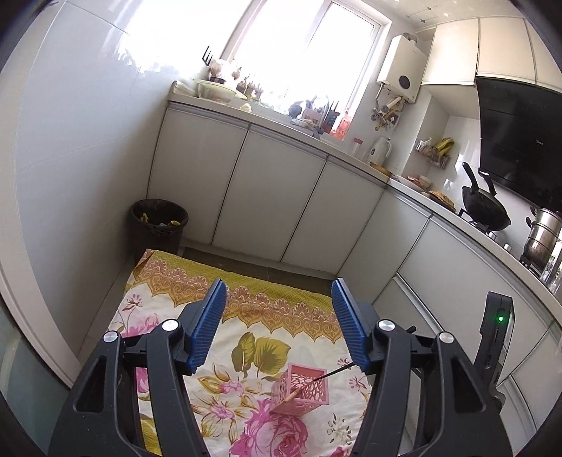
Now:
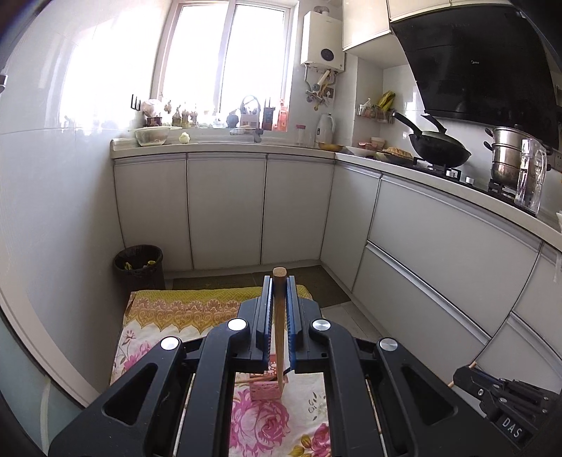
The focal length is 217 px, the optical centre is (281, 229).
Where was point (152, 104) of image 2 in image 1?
[222, 64]
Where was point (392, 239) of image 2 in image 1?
[423, 279]
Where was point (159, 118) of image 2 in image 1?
[223, 81]
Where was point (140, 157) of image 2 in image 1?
[199, 109]
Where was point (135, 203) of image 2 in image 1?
[175, 155]
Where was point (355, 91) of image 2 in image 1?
[420, 126]
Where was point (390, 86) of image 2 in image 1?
[451, 133]
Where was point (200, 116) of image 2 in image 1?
[265, 94]
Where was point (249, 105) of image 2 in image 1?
[318, 101]
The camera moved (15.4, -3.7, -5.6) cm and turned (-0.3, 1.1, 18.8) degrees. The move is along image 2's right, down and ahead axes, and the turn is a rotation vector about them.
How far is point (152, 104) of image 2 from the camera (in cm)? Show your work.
Match in image 1: (222, 64)
Lens distortion: too large to triangulate
Estimated depth ~ 113.8 cm
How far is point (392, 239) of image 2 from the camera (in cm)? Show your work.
Match in image 1: (423, 279)
Lens distortion: too large to triangulate
Estimated depth ~ 82.5 cm
